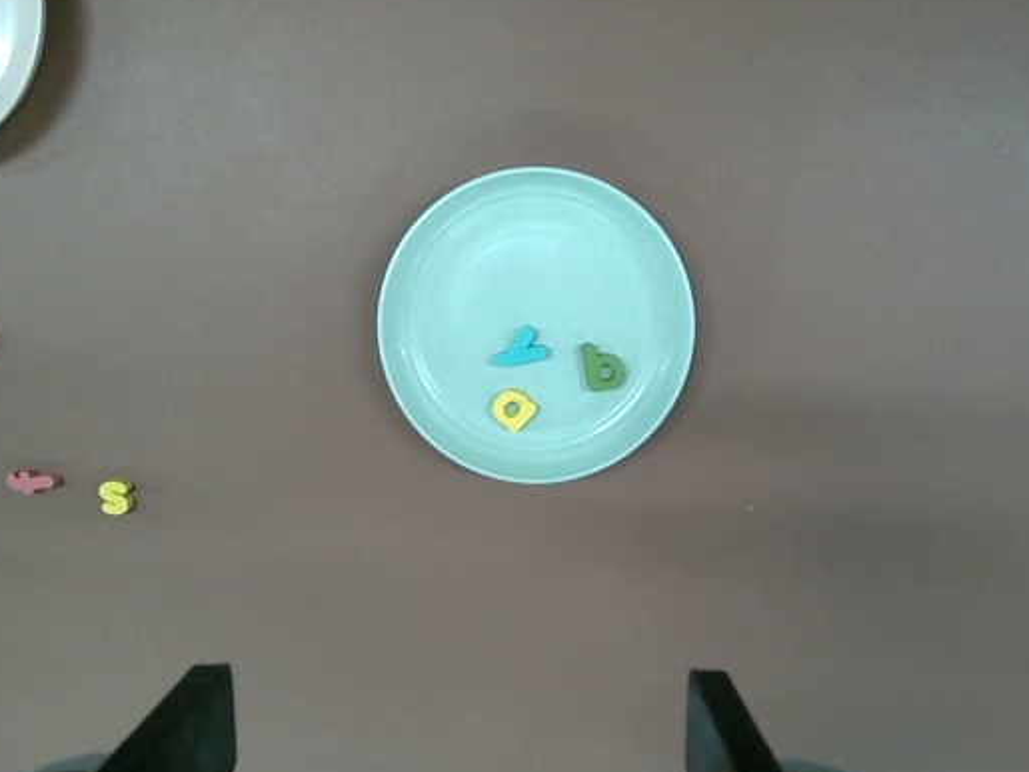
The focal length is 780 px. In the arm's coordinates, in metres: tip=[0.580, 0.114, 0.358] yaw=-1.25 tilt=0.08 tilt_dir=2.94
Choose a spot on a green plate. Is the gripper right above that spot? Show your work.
Green plate: pixel (534, 241)
Spot straight below the gripper: (518, 396)
Gap right in the image ≈ 0.012 m
Gap up in the image ≈ 0.100 m
Image right, in the arm's axes = (cos(yaw), sin(yaw)) = (cos(-1.25), sin(-1.25)) = (0.315, -0.949)
Image up, in the arm's axes = (-sin(yaw), cos(yaw)) = (0.949, 0.315)
Move = gap right · image right + gap up · image up = 0.012 · (0.315, -0.949) + 0.100 · (0.949, 0.315) = (0.099, 0.020) m
Goal = tip + move = (0.580, 0.114) + (0.099, 0.020) = (0.679, 0.134) m
Length of the move = √(0.099² + 0.020²) = 0.101 m
Lined up (within 0.02 m)? 0.101 ≥ 0.02, so no
